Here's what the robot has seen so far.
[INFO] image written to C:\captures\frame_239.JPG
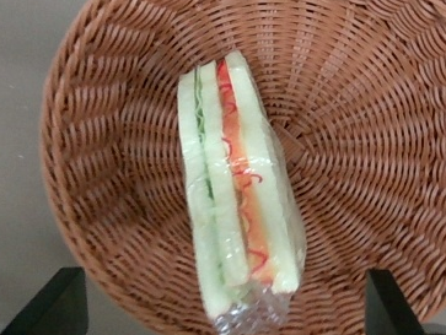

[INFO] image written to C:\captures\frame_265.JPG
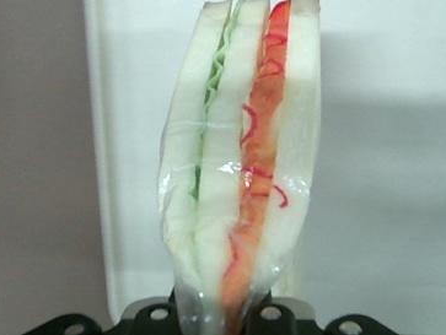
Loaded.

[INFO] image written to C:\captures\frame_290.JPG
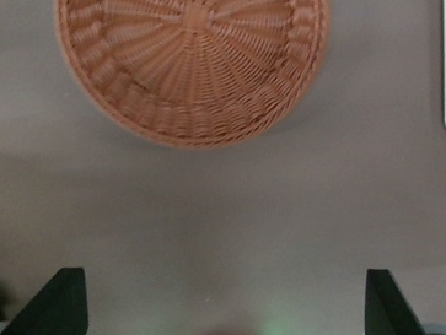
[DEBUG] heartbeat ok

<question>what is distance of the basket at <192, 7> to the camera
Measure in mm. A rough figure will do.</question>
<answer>roughly 535mm</answer>
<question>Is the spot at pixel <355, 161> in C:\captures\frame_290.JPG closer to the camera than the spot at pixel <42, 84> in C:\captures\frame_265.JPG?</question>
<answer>no</answer>
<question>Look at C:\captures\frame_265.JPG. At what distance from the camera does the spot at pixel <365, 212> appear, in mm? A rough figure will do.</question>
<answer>roughly 292mm</answer>
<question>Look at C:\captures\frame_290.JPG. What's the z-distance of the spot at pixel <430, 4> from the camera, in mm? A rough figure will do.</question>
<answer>roughly 539mm</answer>
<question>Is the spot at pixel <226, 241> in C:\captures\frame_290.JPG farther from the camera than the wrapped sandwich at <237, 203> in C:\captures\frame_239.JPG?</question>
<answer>yes</answer>
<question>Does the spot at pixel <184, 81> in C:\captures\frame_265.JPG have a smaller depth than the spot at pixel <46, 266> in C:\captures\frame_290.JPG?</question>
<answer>yes</answer>
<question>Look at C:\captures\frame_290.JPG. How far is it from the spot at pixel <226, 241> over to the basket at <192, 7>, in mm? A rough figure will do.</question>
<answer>roughly 324mm</answer>
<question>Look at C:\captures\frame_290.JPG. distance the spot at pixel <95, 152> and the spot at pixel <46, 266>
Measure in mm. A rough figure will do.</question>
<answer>roughly 194mm</answer>
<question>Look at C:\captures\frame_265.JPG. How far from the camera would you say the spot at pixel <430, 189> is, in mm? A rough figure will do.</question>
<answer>roughly 280mm</answer>
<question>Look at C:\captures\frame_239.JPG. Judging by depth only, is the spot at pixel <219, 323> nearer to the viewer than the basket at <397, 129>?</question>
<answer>yes</answer>
